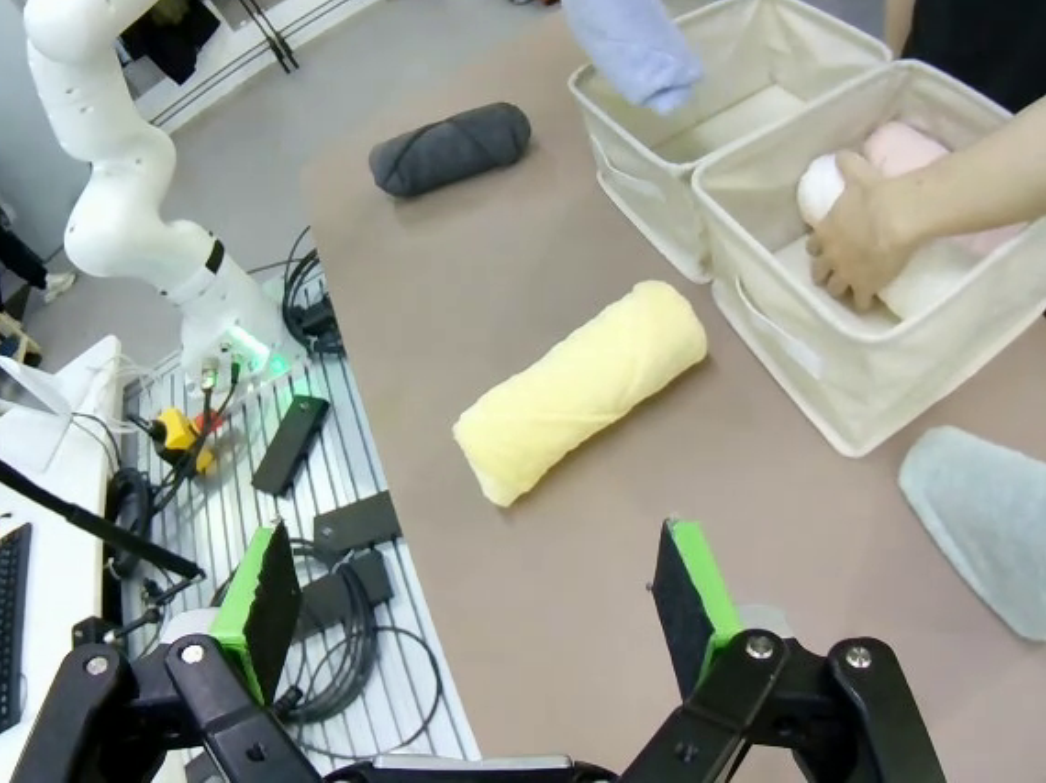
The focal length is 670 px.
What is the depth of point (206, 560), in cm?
86.1
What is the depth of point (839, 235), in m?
0.459
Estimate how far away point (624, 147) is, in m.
0.577
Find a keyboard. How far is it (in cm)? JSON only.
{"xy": [2, 604], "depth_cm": 87.1}
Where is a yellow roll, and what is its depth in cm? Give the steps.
Location: (613, 362)
Edge pixels: (472, 468), (688, 304)
Apparent size = √((688 - 472)² + (468 - 304)²) = 271 px
True size ≈ 21.8 cm
Depth = focal length × true size / apparent size = 670 × 21.8 / 271 = 53.9 cm
